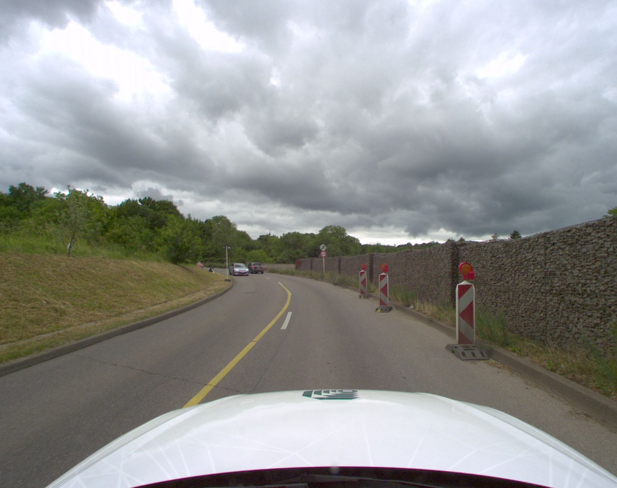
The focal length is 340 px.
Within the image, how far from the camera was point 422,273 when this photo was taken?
458 inches

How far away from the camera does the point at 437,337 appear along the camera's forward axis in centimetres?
671

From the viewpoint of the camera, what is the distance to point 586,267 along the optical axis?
4.60 m

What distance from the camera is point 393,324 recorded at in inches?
329

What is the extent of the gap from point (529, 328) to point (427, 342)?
177 cm

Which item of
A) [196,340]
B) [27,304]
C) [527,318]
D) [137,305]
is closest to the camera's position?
[527,318]

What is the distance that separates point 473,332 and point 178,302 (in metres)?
10.9

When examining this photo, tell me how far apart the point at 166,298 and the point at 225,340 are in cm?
843

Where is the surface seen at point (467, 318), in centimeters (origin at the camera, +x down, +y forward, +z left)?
(125, 556, -273)

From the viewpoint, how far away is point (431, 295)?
1073 cm

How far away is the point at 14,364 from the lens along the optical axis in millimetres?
5203

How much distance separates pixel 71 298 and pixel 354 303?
9076mm

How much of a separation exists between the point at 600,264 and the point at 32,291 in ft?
40.2

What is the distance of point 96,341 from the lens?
7.00 m

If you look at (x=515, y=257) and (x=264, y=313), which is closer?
(x=515, y=257)

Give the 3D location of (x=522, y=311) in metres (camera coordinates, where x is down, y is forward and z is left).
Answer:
(1.26, 6.12, -4.06)

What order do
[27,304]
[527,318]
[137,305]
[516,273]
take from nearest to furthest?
[527,318] → [516,273] → [27,304] → [137,305]

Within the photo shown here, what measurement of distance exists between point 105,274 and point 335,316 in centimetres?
945

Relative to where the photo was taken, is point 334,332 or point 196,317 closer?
point 334,332

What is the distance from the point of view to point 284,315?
1026 centimetres

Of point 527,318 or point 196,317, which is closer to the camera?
point 527,318

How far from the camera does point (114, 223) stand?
18.9 metres

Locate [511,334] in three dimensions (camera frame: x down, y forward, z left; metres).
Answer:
(1.67, 6.05, -3.83)
